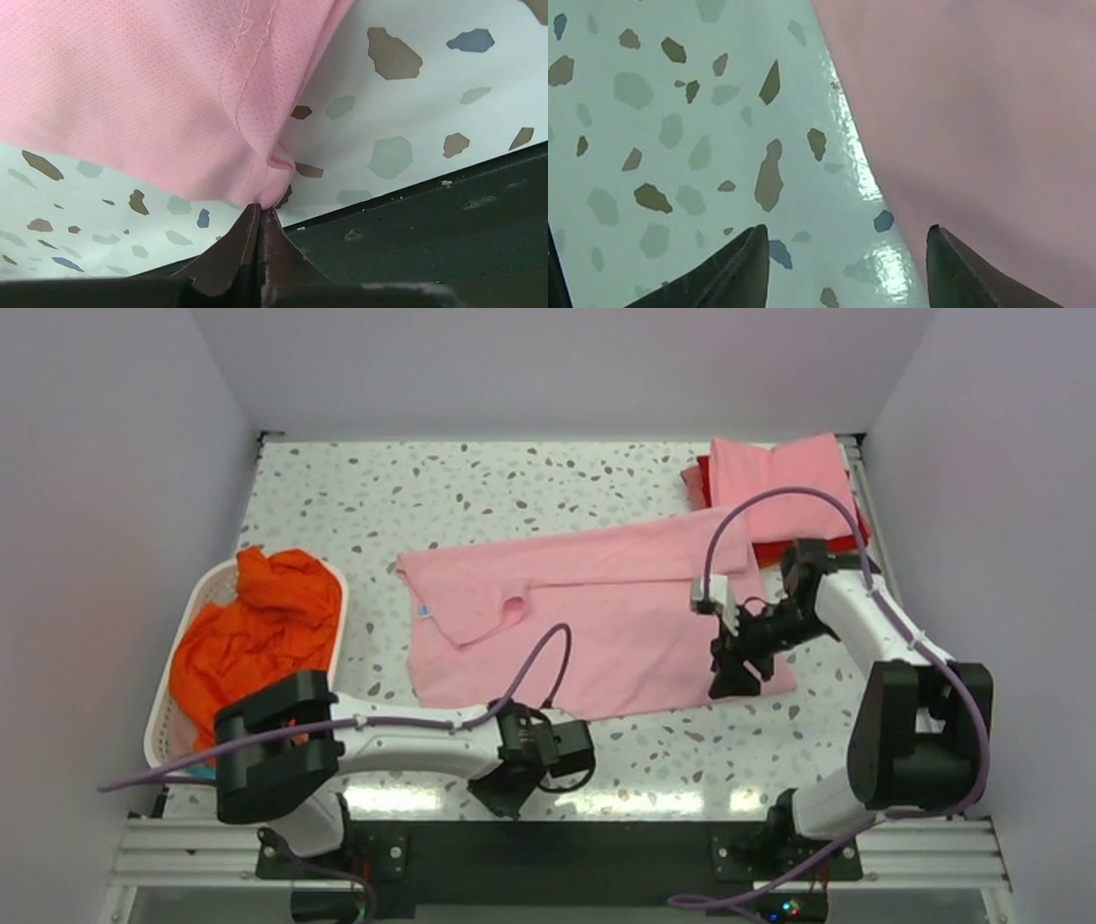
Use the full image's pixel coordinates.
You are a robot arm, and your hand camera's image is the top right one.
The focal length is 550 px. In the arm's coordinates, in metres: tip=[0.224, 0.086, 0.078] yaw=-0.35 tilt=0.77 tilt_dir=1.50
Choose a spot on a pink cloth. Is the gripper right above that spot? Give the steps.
Pink cloth: pixel (1088, 42)
Going straight down, the gripper lands at: (891, 195)
Error right in the image ≈ 0.069 m
Error up in the image ≈ 0.058 m
Image right, in the arm's axes = (cos(yaw), sin(yaw)) = (cos(-0.35), sin(-0.35)) = (0.939, -0.343)
Image up, in the arm's axes = (-sin(yaw), cos(yaw)) = (0.343, 0.939)
Move = error right × image right + error up × image up = 0.069 × (0.939, -0.343) + 0.058 × (0.343, 0.939) = (0.085, 0.031) m
New position = tip + move = (0.224, 0.086) + (0.085, 0.031) = (0.309, 0.117) m
Length of the move = √(0.085² + 0.031²) = 0.090 m
Lined up (within 0.02 m)? 0.090 ≥ 0.02, so no
